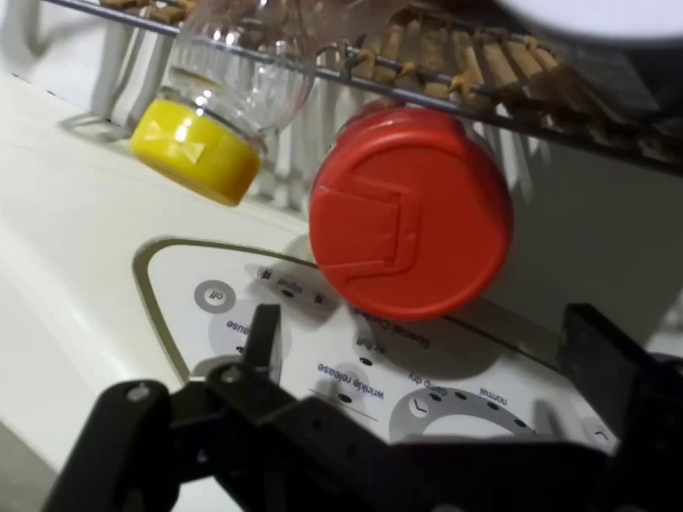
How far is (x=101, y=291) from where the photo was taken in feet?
0.693

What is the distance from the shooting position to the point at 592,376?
0.143 metres

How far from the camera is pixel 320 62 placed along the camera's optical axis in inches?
7.01

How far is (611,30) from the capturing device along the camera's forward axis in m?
0.087

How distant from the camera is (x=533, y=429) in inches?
9.79

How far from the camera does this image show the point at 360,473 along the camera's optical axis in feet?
0.259

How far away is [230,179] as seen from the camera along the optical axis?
0.467ft

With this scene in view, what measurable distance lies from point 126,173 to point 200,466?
0.609ft

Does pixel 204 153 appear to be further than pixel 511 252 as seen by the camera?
No

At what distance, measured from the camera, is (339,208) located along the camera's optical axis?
0.163 meters

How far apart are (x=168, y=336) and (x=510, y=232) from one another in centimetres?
13.6

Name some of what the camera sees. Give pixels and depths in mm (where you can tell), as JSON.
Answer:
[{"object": "clear bottle", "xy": [251, 79]}, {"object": "tray", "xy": [463, 61], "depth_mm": 205}]

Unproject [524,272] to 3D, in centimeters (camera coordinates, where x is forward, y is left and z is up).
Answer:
(29.7, -10.3, -0.9)

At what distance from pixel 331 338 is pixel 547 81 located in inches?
5.45

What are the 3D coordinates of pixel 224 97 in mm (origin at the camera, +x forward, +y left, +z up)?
(139, 31, 42)

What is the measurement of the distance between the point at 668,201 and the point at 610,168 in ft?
0.116

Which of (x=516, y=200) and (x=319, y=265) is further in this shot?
(x=516, y=200)
